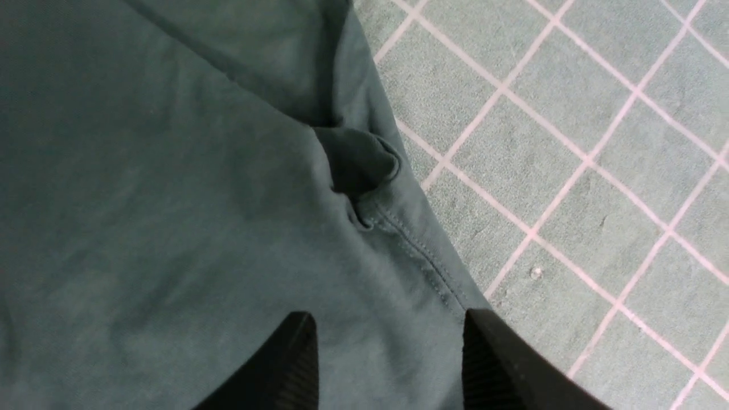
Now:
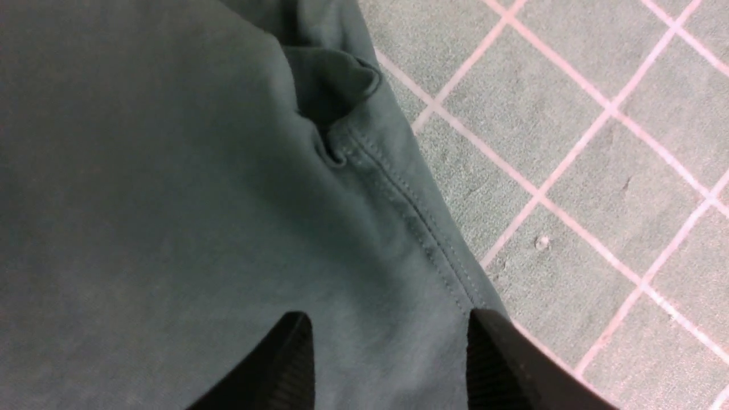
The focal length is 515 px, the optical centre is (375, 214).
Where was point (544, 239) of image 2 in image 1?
[537, 270]
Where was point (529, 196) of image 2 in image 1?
[524, 234]
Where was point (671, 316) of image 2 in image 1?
[640, 329]
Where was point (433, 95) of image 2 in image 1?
[442, 154]
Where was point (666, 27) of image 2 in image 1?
[630, 92]
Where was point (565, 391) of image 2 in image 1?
on the gripper
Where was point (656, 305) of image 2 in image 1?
[629, 320]
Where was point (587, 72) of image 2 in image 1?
[567, 131]
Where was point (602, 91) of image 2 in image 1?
[580, 147]
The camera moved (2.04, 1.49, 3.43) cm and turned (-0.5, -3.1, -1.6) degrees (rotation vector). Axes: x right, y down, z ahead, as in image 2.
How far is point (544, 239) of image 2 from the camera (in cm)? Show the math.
In image 1: (537, 270)
Lens distortion: small
Corrected for the turn = (537, 270) rotated by (0.5, 3.1, 1.6) degrees = (566, 271)
Parallax in y = 271 − 239 = 32 px
Pixels from centre = 271 − 214 = 57 px
Depth = (focal length × move down − pixels from centre × move ahead) ÷ parallax = (515 × 1.49 − 57 × 3.43) ÷ 32 = (767.35 − 195.51) ÷ 32 = 571.84 ÷ 32 = 17.9 cm
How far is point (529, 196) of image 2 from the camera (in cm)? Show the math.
In image 1: (524, 234)
Lens distortion: small
Corrected for the turn = (524, 234) rotated by (0.5, 3.1, 1.6) degrees = (554, 234)
Parallax in y = 234 − 196 = 38 px
Pixels from centre = 234 − 214 = 20 px
Depth = (focal length × move down − pixels from centre × move ahead) ÷ parallax = (515 × 1.49 − 20 × 3.43) ÷ 38 = (767.35 − 68.6) ÷ 38 = 698.75 ÷ 38 = 18.4 cm
